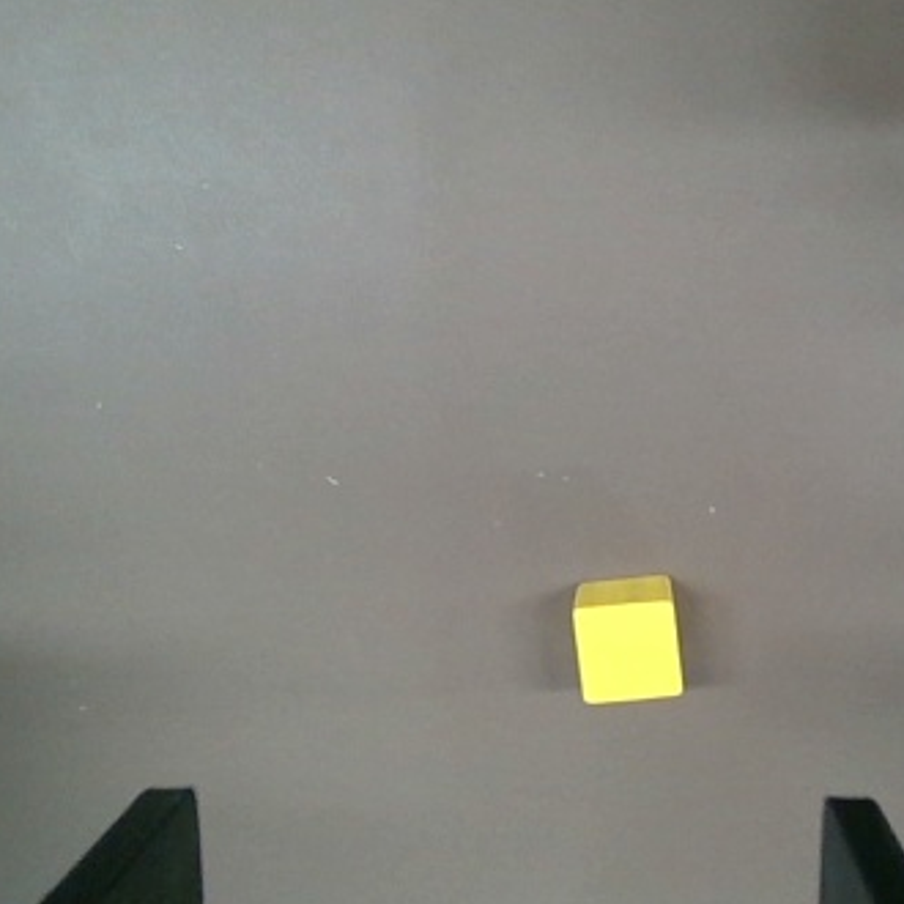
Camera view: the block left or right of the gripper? right
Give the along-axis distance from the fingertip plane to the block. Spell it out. three hundred forty-three millimetres
